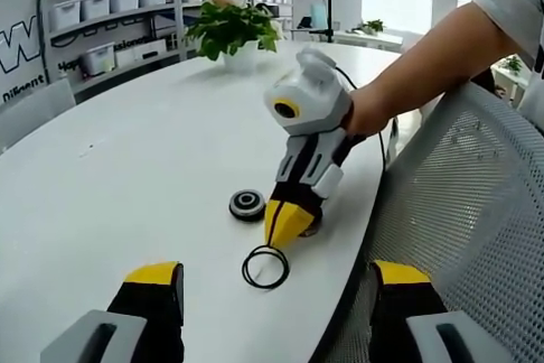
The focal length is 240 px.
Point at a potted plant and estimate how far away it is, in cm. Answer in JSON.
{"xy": [228, 27], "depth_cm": 76.9}
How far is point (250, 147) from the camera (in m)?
0.414
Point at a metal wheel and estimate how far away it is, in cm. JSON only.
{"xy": [249, 205], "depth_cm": 26.8}
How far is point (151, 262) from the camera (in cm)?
21.3
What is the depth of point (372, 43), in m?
3.031
